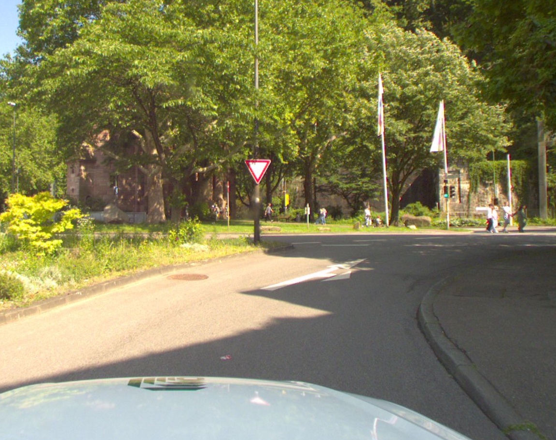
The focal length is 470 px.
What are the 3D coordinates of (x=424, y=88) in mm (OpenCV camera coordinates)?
(11459, -10963, 43157)

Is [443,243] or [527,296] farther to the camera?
[443,243]

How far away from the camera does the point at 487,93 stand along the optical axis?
11783 millimetres

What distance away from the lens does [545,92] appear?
672cm

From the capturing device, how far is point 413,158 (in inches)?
1860

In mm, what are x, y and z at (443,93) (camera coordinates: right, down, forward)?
(13360, -10821, 44682)

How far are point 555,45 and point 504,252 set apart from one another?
29.1 ft

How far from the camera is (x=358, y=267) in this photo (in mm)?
11072

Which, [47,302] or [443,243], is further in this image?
[443,243]

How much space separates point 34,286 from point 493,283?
23.8ft

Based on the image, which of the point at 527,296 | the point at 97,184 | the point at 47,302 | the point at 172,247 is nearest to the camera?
the point at 47,302

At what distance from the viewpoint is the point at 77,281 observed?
7.59m

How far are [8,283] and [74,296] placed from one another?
104cm

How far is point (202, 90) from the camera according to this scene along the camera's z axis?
10.8 m

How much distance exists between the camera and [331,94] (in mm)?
30771

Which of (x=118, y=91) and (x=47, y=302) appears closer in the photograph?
(x=47, y=302)

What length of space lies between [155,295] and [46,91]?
612cm

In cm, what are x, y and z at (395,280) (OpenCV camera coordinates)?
(200, 109, 957)

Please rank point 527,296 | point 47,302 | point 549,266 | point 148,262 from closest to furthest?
1. point 47,302
2. point 527,296
3. point 148,262
4. point 549,266

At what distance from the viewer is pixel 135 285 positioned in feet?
27.2

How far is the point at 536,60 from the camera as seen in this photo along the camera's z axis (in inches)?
288

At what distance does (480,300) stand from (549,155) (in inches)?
78.2

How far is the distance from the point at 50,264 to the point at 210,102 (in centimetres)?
487
